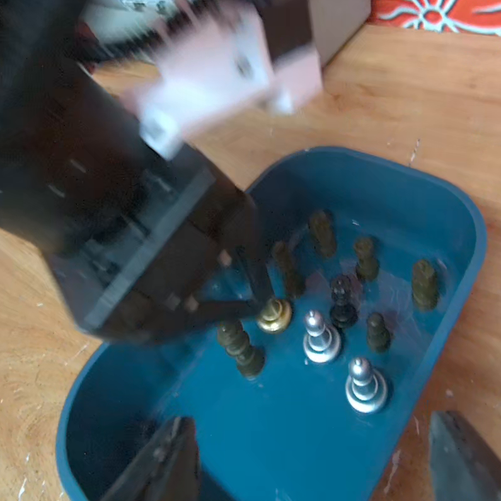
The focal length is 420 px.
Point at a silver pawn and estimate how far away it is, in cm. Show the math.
Position in the image: (365, 380)
Endpoints: (367, 359), (367, 413)
Apparent span = 413 − 359 = 54 px
Real span ≈ 3.1 cm
Distance from the camera = focal length × real span / apparent span = 420 × 3.1 / 54 = 24.1 cm
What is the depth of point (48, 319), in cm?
36.1
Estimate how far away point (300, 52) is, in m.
0.196
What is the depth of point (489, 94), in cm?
43.5
